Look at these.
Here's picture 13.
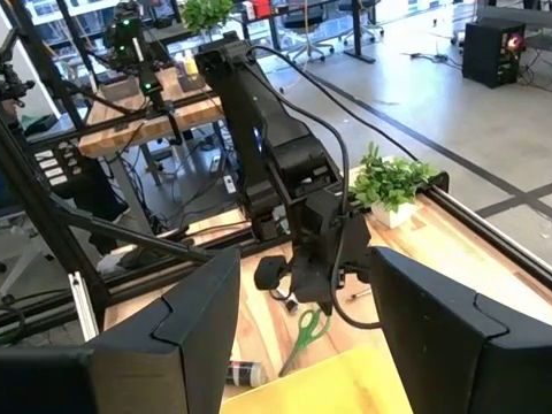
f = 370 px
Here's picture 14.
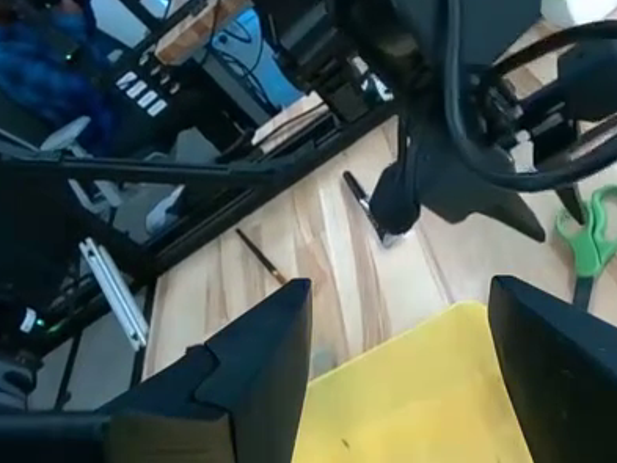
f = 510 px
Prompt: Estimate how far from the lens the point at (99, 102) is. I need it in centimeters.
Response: 188.3

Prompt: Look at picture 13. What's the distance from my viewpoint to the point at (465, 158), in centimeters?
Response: 251.2

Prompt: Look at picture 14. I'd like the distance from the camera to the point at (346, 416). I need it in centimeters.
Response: 38.2

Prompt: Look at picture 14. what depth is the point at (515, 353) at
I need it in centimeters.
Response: 9.7

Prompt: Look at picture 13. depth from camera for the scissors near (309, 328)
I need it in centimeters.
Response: 61.7

